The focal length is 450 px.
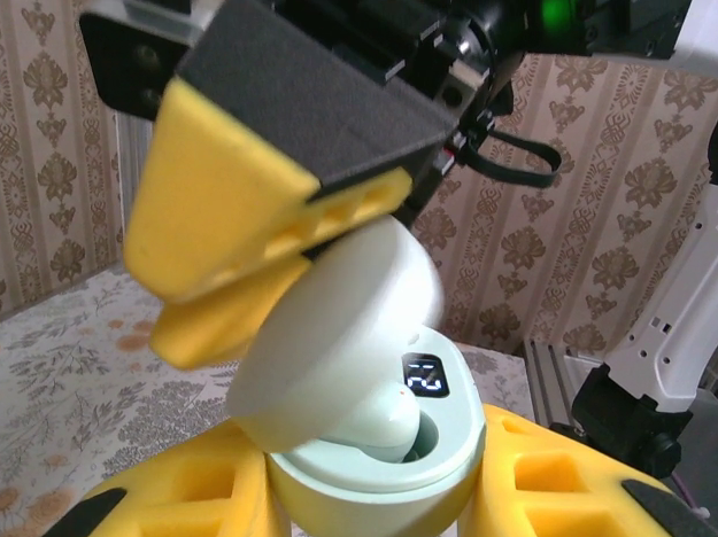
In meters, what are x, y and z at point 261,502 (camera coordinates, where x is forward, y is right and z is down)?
(0.062, -0.014, 0.032)

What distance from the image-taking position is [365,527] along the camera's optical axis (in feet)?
0.212

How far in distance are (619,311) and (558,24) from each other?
63.4 centimetres

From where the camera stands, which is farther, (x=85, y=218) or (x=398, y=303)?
(x=85, y=218)

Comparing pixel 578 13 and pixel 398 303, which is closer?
pixel 398 303

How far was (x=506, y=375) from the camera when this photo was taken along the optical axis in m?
0.651

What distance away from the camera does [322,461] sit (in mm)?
65

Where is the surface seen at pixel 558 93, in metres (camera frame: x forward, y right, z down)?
(0.615, 0.278, -0.243)

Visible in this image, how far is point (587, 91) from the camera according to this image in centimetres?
60.6

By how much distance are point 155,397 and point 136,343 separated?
11.4 centimetres

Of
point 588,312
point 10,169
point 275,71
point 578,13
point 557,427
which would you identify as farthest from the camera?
point 588,312

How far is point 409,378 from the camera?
87 mm

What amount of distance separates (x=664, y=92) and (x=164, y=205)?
2.313 ft

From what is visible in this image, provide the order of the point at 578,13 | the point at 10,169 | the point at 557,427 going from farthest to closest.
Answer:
1. the point at 10,169
2. the point at 557,427
3. the point at 578,13

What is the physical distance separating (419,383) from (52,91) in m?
0.755

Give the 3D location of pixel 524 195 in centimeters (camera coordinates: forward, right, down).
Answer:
(67.2, 25.0, -11.0)

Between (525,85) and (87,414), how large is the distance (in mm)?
679

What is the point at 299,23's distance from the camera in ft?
0.389

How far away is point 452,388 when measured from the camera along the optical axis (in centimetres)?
8.4

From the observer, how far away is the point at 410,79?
12.9cm

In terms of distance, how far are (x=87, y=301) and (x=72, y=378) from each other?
183 mm

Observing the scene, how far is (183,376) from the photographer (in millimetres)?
547

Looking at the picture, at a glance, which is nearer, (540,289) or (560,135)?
(560,135)
